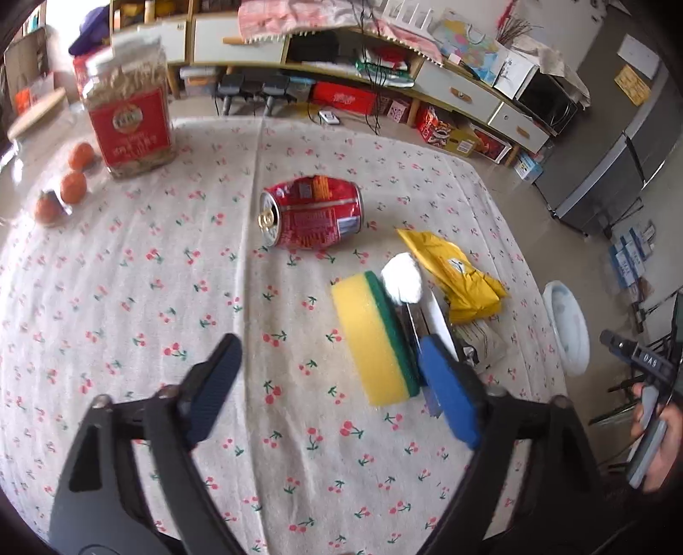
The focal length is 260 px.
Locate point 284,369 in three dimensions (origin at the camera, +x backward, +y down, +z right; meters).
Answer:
(-0.180, 0.073, -0.033)

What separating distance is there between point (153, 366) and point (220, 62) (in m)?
1.088

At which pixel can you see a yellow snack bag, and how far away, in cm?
(456, 268), 23.9 cm

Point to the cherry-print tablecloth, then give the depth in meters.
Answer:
(170,265), 0.190 meters

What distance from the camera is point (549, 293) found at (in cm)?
32.8

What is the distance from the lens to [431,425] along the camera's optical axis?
18.1 cm

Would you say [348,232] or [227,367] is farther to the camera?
[348,232]

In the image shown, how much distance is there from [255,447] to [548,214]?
183.9 cm

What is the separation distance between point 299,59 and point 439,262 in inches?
40.58

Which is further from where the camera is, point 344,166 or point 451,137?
point 451,137

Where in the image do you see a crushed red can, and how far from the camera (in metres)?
(313, 213), 0.220 metres

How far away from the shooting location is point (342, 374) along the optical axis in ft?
0.622

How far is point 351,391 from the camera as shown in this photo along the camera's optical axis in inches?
7.26

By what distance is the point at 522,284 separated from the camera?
30.0 cm

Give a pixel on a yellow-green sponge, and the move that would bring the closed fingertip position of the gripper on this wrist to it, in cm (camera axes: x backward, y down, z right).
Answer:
(371, 337), offset (-2.3, 0.7, 2.5)

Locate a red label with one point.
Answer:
(127, 115)

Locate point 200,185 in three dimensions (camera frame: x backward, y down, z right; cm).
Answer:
(-23.7, -8.5, -13.3)

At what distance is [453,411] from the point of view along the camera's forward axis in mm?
72

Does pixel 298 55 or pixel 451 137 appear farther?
pixel 451 137

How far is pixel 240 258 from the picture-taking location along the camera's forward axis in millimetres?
209

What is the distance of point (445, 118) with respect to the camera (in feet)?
3.401

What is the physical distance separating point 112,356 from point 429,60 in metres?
1.249

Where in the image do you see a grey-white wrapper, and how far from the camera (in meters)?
[482, 343], 0.199 meters
